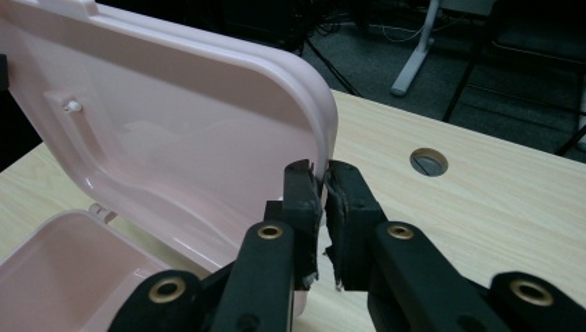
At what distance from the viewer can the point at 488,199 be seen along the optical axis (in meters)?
0.365

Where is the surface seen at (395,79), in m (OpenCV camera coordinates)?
(0.508, -0.423, 1.473)

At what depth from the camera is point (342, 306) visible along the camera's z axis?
0.304m

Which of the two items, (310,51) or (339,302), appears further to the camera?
(310,51)

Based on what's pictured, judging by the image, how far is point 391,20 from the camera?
1802 millimetres

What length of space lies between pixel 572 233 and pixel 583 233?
0.037 ft

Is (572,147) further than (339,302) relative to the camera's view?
Yes

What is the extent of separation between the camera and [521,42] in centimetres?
92.5

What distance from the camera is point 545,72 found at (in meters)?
1.429

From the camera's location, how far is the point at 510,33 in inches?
37.08

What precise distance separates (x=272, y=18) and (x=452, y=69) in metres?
0.946

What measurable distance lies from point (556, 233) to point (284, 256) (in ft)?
1.334

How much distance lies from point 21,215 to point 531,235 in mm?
633

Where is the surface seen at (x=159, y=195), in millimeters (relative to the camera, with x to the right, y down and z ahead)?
(-103, 23, 233)

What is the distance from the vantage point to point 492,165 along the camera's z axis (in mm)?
396

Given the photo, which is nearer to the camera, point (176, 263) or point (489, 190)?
point (176, 263)

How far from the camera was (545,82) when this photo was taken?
4.548 feet

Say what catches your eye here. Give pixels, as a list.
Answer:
- lid (172,139)
